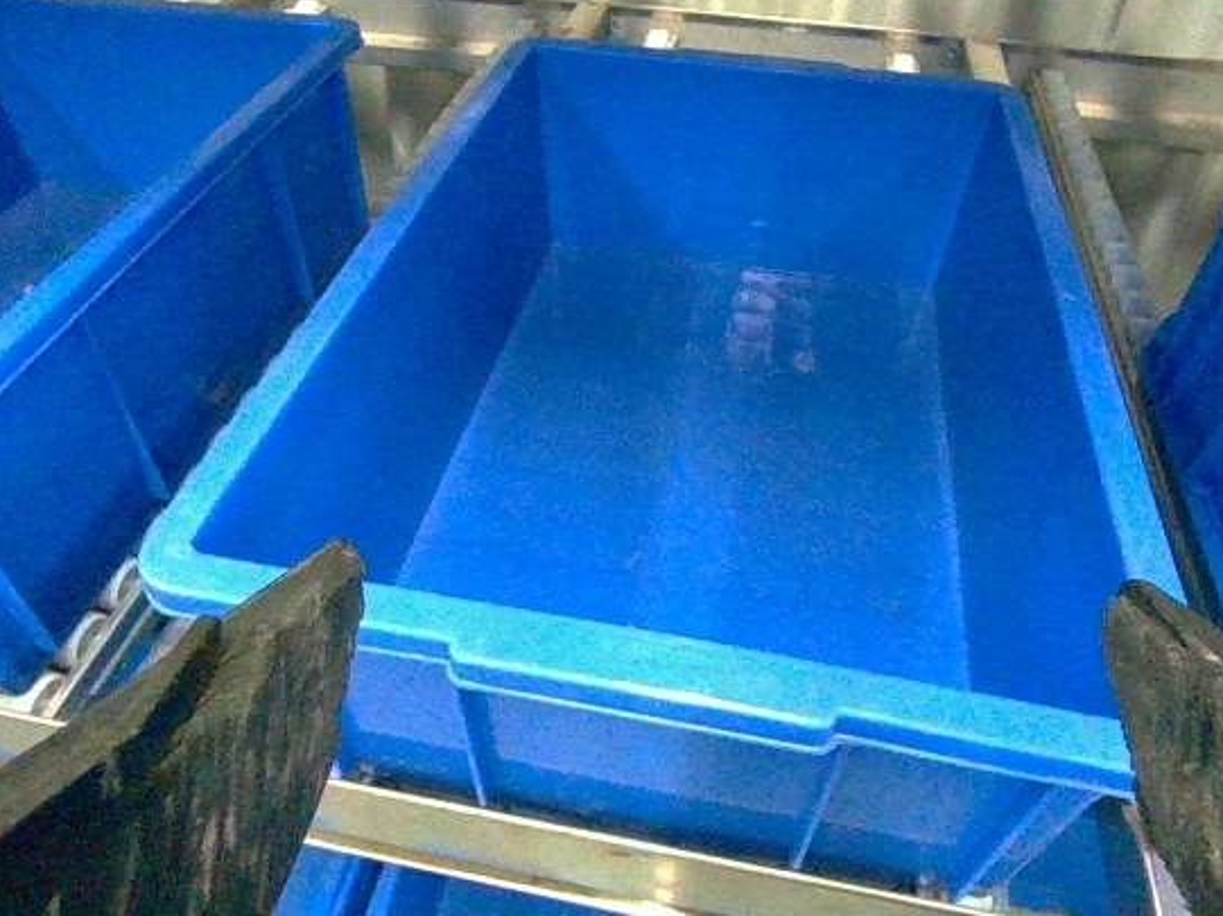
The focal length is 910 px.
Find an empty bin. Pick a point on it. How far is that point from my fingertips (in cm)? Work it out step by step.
Where the fingertips would meet: at (726, 575), depth ≈ 10.2 cm
Empty bin: at (606, 657), depth ≈ 27.2 cm
Forward = object depth - fingertip depth = 27.2 - 10.2 = 17.0 cm
Right of the fingertips ≈ -2.1 cm
Down from the fingertips ≈ 6.0 cm
Total distance = sqrt(forward^2 + right^2 + down^2) = sqrt(17.0^2 + (-2.1)^2 + 6.0^2) = 18.1 cm
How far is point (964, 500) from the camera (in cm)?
52.8
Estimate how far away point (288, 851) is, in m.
0.083
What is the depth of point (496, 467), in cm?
56.1
